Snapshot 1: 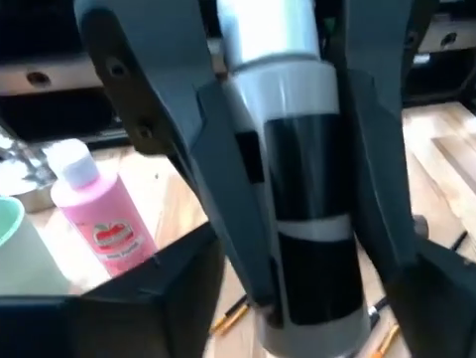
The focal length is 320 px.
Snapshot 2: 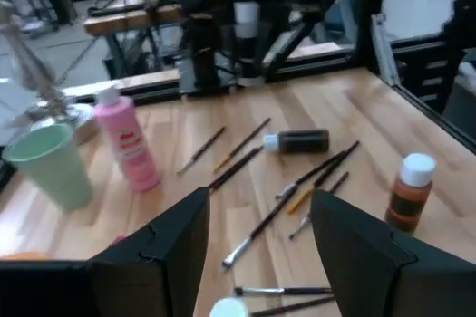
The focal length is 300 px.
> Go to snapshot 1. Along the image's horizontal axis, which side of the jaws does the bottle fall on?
left
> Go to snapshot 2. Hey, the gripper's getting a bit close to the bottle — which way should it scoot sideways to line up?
left
